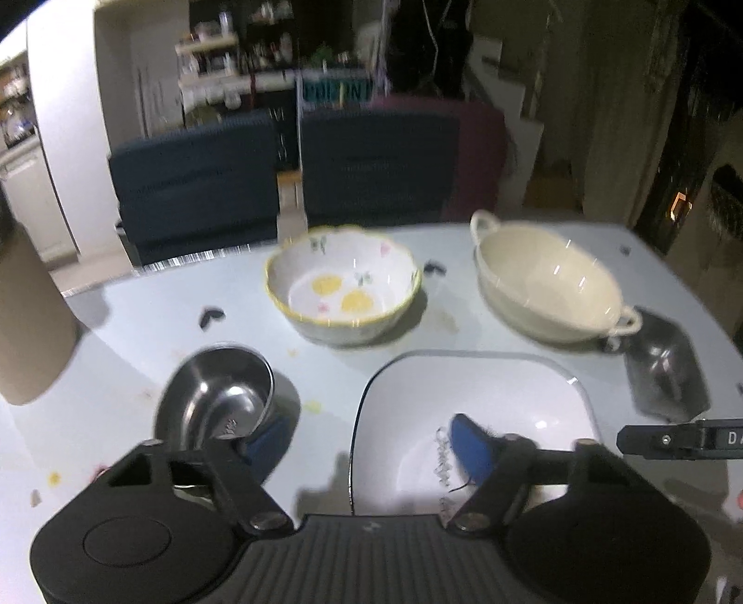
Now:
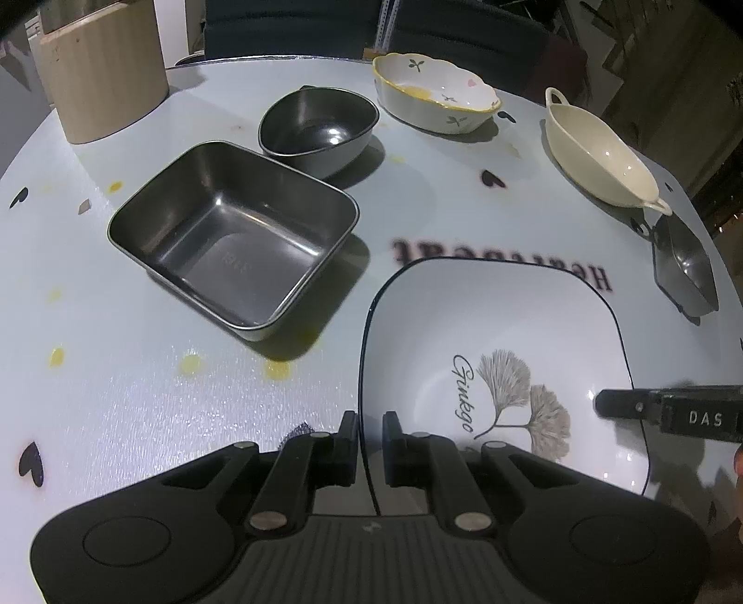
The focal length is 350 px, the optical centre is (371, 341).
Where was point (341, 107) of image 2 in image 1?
[235, 363]
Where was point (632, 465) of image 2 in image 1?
out of view
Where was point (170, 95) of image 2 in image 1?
[80, 338]
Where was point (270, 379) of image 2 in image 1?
out of view
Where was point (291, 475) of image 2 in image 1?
on the gripper
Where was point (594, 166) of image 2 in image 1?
[542, 318]
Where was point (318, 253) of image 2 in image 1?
hidden
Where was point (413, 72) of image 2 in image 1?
[317, 257]
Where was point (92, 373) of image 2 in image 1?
out of view
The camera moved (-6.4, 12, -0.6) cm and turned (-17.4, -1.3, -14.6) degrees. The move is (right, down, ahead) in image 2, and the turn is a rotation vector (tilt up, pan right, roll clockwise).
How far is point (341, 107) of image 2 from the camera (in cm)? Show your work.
In image 1: (235, 363)
Lens distortion: too large to triangulate
Depth: about 25.3 cm
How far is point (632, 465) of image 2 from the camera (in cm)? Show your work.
In image 1: out of view, so can't triangulate
Depth: about 16.7 cm
